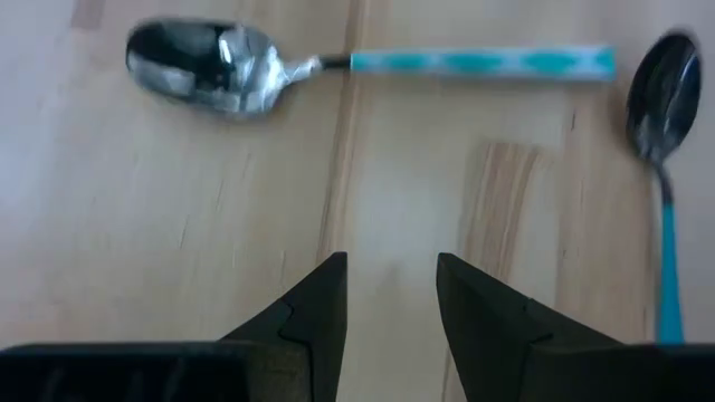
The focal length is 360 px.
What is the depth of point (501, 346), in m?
0.068
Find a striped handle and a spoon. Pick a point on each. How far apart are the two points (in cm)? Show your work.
Striped handle: at (584, 63), depth ~ 15.7 cm
Spoon: at (664, 96), depth ~ 15.4 cm
Gap in the image plane ~ 3.6 cm
Depth gap = 15.7 - 15.4 = 0.3 cm
Distance = sqrt(gap in the image plane**2 + depth gap**2) = sqrt(3.6**2 + 0.3**2) = 3.6 cm
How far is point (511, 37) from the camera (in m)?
0.167
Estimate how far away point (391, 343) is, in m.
0.141
